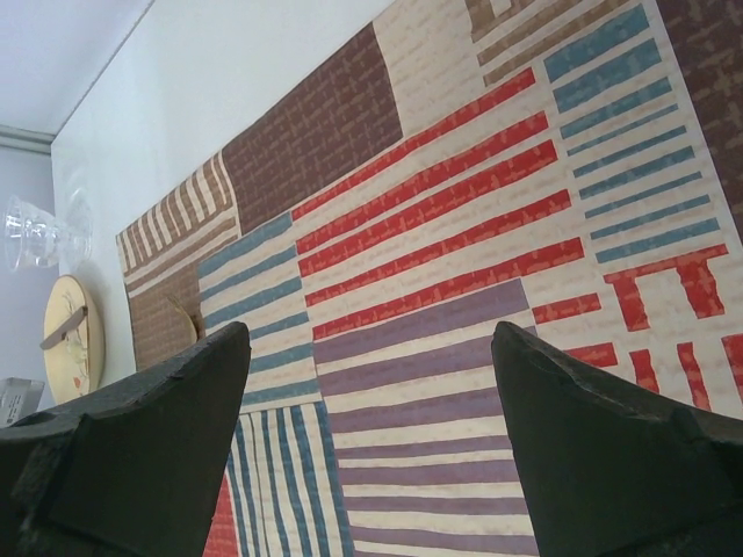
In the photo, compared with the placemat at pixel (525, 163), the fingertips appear lower.
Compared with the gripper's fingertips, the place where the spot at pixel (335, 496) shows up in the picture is lower.
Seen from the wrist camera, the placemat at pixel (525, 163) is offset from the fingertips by 8.1 cm right.
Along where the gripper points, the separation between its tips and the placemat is 11.3 cm.
